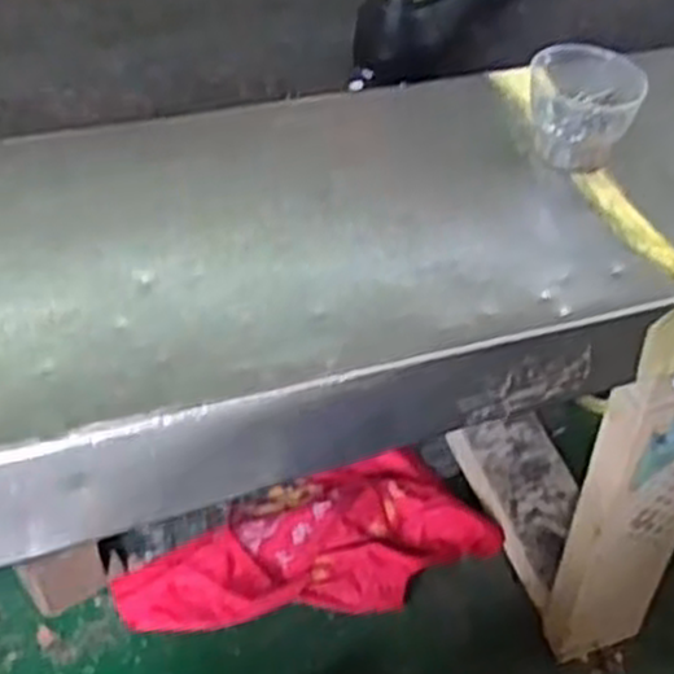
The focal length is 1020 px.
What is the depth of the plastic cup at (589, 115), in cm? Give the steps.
Endpoints: (589, 44), (589, 171)
Physical size ≈ 7.2 cm
Size in pixels = 171 - 44 = 127 px
Depth = focal length × physical size / size in pixels = 1020 × 7.2 / 127 = 57.8 cm
